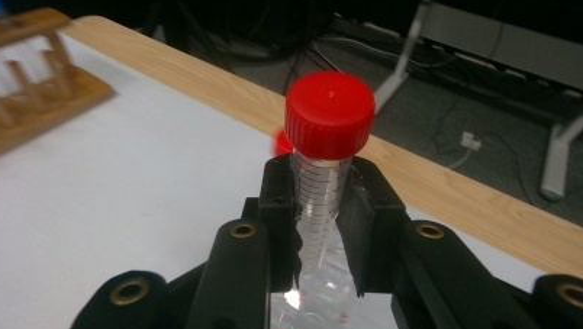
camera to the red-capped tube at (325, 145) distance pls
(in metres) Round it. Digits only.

0.06

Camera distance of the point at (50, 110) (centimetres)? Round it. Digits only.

32

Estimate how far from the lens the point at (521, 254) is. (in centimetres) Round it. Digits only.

30

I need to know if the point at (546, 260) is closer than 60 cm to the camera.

yep

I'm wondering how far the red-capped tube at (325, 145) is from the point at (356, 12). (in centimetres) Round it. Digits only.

219

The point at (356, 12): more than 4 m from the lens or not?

nope

